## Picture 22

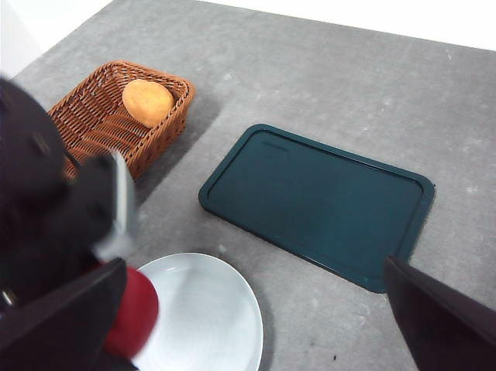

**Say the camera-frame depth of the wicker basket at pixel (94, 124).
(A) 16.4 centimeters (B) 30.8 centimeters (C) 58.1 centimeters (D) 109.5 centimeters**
C

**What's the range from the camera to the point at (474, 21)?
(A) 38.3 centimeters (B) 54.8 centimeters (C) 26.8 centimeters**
B

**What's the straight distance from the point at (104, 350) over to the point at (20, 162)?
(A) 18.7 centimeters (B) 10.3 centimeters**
B

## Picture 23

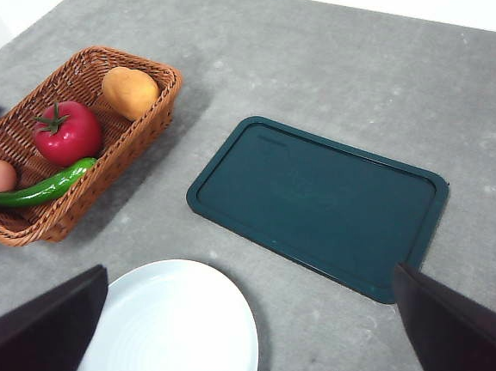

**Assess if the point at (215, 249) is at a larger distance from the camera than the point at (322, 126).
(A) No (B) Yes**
A

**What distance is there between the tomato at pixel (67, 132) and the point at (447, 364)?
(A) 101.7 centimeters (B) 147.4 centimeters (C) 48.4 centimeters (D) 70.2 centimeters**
C

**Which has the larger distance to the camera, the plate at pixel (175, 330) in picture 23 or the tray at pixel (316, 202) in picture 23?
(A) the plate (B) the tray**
B

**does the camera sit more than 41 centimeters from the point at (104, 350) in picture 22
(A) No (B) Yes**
A

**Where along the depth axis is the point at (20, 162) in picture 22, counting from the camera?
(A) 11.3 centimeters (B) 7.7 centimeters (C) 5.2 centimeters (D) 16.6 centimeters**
D

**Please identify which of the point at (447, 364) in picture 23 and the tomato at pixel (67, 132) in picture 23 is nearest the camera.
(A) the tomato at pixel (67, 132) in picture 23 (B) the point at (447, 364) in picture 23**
B

